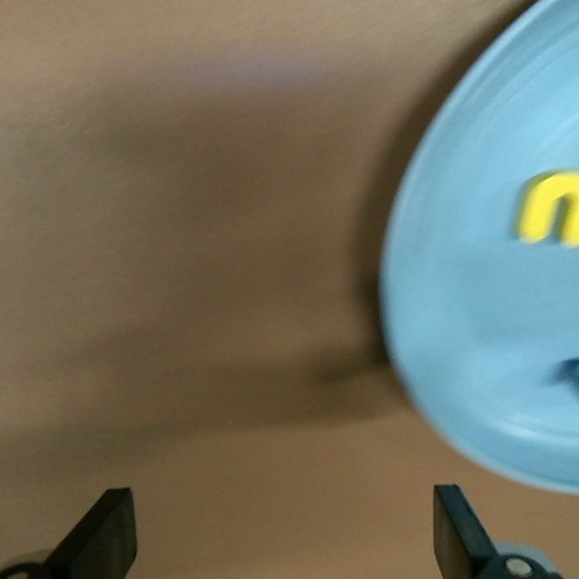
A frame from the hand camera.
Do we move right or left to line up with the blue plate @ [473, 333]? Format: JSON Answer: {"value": "right"}
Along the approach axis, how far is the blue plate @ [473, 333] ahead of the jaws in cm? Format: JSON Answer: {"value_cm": 3.6}
